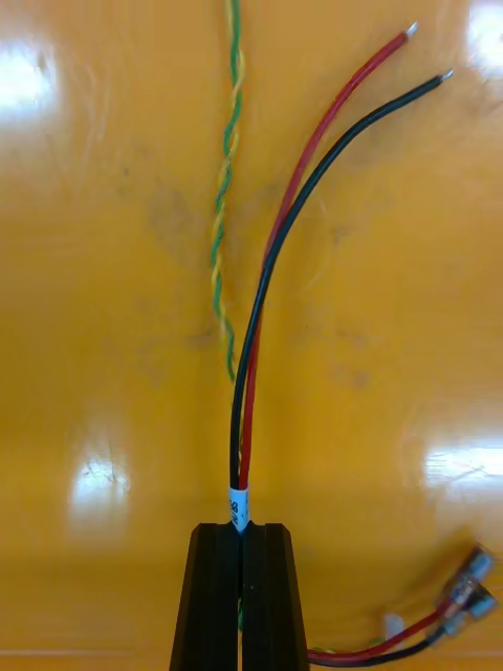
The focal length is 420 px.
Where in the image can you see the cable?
(270, 262)

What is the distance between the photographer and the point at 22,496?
0.381 feet

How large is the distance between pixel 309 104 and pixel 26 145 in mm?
60

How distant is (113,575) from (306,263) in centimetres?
10.9

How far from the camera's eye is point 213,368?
102 millimetres

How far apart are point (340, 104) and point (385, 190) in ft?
0.065

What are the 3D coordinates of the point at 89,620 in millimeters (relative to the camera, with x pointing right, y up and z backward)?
(-49, -91, -131)

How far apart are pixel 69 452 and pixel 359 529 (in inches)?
3.30

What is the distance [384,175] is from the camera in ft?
0.287

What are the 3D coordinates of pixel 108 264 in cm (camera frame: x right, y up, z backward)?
(-3.1, 1.6, -9.5)

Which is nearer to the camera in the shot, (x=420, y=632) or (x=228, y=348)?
(x=228, y=348)

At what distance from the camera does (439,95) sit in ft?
0.271

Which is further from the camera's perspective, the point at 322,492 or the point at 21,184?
the point at 322,492

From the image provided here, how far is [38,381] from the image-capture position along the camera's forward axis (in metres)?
0.104

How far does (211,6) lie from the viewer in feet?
0.258

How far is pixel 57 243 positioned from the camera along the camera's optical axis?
0.307ft

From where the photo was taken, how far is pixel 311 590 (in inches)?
4.91
